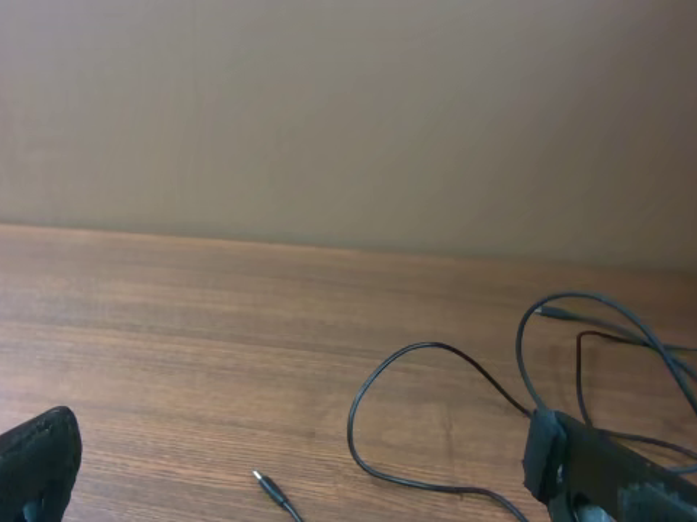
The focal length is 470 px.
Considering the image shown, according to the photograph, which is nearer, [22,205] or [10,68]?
[10,68]

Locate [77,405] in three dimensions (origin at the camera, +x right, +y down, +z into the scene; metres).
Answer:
(-0.205, 0.110, 0.339)

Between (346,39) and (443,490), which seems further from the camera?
(346,39)

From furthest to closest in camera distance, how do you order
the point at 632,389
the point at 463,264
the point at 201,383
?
1. the point at 463,264
2. the point at 632,389
3. the point at 201,383

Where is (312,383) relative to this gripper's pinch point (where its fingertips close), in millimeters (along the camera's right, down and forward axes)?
(-22, 66, 292)

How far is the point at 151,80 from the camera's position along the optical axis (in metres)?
0.559

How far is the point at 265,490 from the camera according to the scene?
11.46 inches

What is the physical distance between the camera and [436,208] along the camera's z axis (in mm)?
628

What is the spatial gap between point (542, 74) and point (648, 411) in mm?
370

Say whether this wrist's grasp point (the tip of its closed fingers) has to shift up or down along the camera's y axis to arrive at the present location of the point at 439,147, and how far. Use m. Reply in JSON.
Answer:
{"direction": "up", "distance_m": 0.175}

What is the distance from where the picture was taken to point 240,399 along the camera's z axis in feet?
1.186

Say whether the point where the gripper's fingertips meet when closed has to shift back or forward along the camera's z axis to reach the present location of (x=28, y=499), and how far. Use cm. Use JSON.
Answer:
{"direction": "back", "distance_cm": 1.9}

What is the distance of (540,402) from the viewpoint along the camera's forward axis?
380mm

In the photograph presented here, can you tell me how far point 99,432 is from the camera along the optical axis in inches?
12.55

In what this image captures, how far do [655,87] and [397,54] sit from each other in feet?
0.962

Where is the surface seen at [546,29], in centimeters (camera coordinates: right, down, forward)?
(21.6, -25.5, 53.2)

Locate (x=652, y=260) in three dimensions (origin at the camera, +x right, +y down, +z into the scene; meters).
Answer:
(0.399, -0.001, 0.650)

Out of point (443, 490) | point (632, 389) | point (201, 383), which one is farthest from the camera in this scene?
point (632, 389)

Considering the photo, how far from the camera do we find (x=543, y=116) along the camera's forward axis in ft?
1.880

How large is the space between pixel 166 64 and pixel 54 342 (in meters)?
0.349

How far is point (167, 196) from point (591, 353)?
1.749ft

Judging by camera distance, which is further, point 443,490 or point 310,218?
point 310,218

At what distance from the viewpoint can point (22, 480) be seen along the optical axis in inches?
2.83

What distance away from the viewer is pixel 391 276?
1.885 feet

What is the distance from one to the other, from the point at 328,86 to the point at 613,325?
408mm

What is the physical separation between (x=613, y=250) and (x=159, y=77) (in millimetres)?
624

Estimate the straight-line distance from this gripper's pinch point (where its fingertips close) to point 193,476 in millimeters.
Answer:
244
